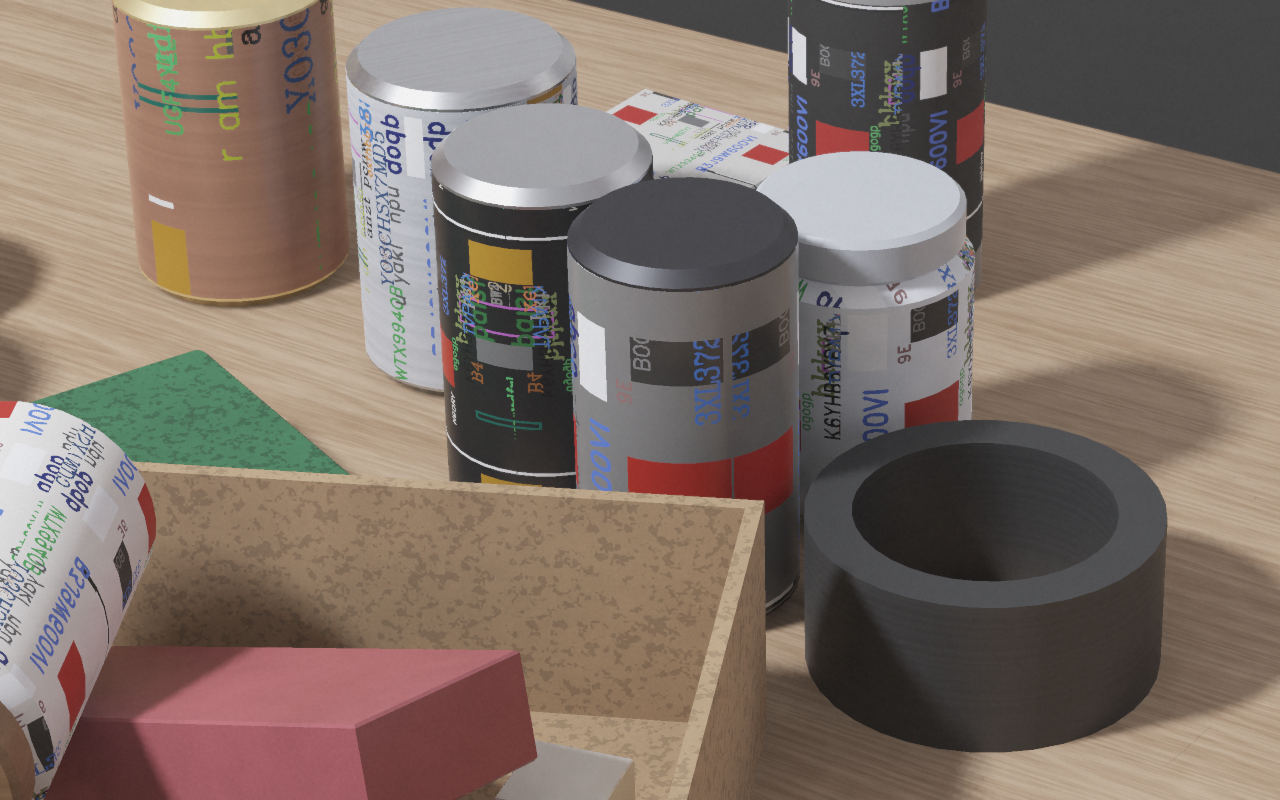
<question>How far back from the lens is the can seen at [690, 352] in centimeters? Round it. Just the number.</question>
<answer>107</answer>
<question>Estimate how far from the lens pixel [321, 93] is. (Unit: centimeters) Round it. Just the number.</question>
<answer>128</answer>
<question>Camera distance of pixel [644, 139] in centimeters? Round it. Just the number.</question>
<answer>114</answer>
